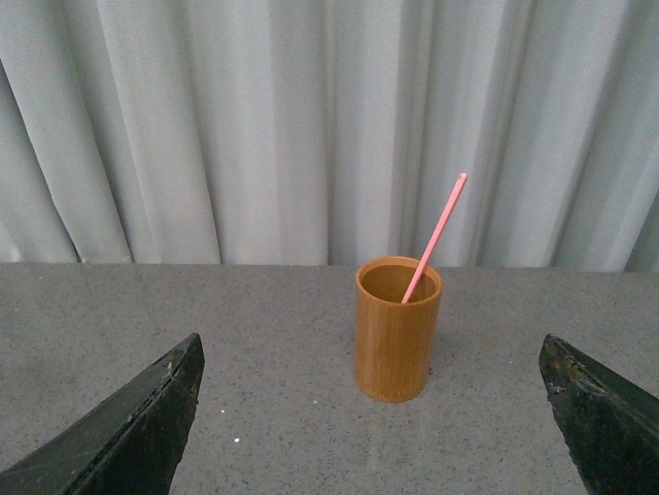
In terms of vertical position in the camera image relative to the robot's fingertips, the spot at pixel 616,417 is further down.
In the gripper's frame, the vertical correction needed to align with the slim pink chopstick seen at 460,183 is 70 millimeters down.
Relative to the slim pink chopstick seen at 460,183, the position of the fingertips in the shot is lower.
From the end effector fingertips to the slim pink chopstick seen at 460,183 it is 329 millimeters.
